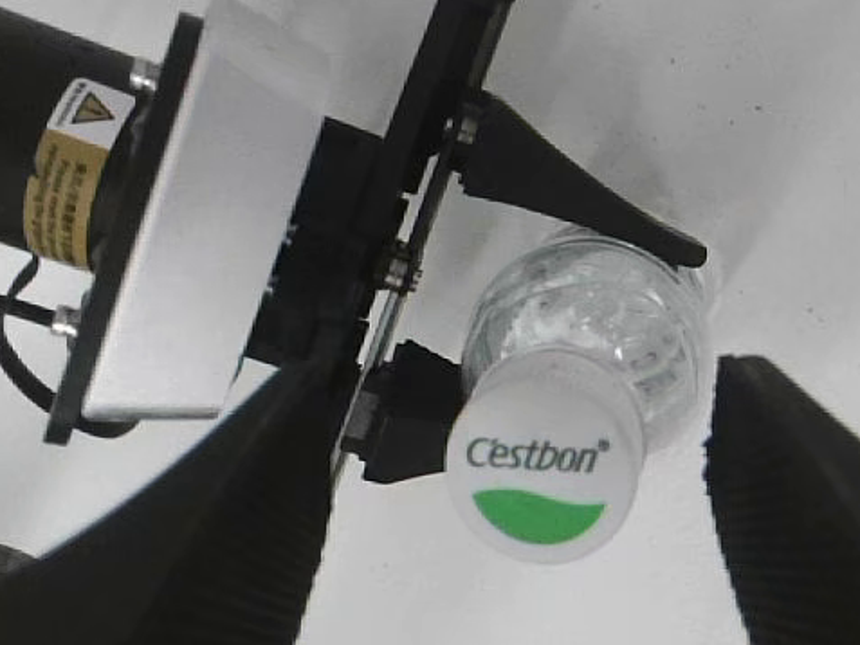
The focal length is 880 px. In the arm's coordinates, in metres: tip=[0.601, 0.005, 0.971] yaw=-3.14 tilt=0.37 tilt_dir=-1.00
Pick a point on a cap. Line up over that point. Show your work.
Cap: pixel (545, 474)
Going straight down, the gripper lands at: (540, 396)
Error right in the image ≈ 0.001 m
Error up in the image ≈ -0.012 m
Image right, in the arm's axes = (cos(yaw), sin(yaw)) = (cos(-3.14), sin(-3.14)) = (-1.000, -0.002)
Image up, in the arm's axes = (-sin(yaw), cos(yaw)) = (0.002, -1.000)
Move = error right * image right + error up * image up = 0.001 * (-1.000, -0.002) + (-0.012) * (0.002, -1.000) = (-0.001, 0.012) m
Goal = tip + move = (0.601, 0.005) + (-0.001, 0.012) = (0.600, 0.017) m
Length of the move = sqrt((-0.001)^2 + 0.012^2) = 0.012 m
Lined up to begin with (within 0.02 m)? 0.012 < 0.02, so yes
